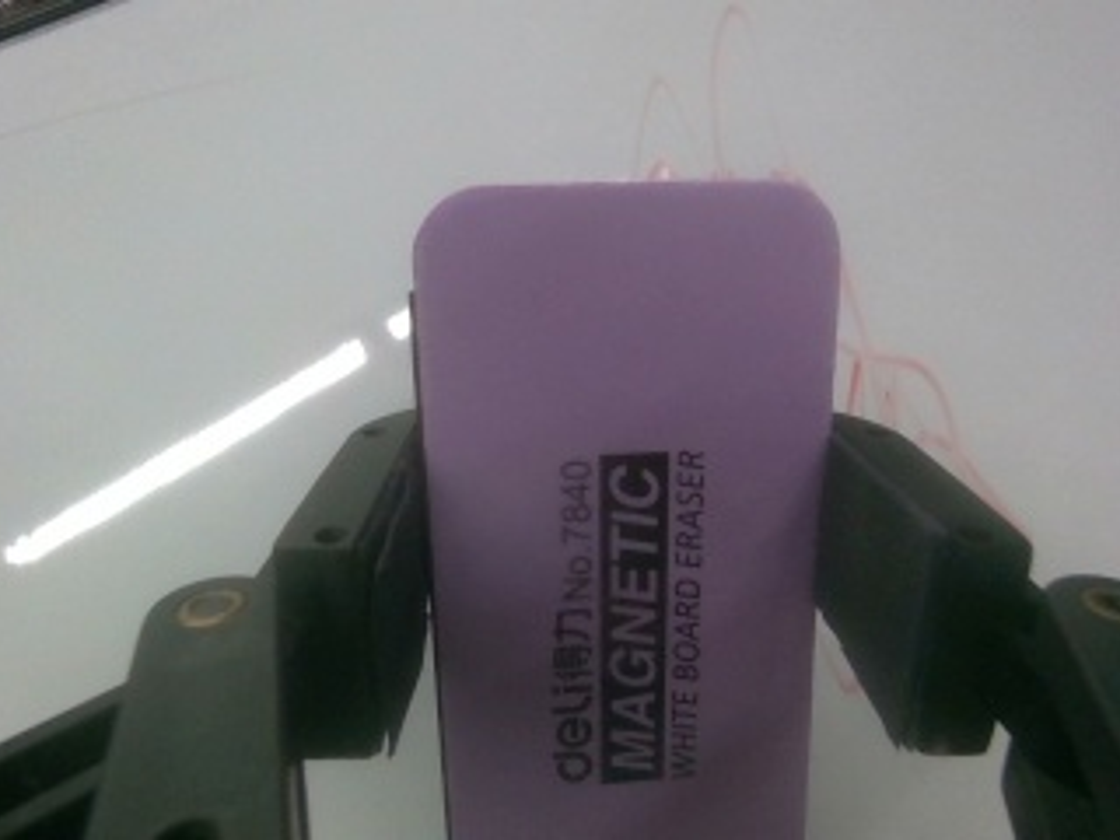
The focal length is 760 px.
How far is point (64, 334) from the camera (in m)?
0.15
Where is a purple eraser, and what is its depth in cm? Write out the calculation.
Position in the image: (624, 302)
Endpoints: (432, 510), (813, 510)
Size in the image = 813 - 432 = 381 px
True size ~ 4.4 cm
Distance from the camera = focal length * true size / size in the image = 760 * 4.4 / 381 = 8.8 cm
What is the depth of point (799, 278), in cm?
8.5
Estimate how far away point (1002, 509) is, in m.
0.19
